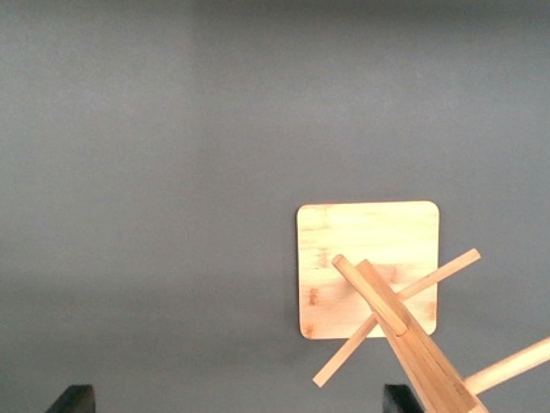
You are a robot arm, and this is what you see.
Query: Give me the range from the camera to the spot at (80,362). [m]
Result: The spot at (80,362) sits about 0.591 m away.
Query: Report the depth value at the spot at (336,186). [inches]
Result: It's roughly 22.6 in from the lens.
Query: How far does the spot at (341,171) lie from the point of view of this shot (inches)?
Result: 22.5 in or so.
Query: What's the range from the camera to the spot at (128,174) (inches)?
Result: Depth: 22.5 in.
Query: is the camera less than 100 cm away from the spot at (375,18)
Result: yes
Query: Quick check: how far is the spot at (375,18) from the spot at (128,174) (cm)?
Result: They're about 33.1 cm apart.
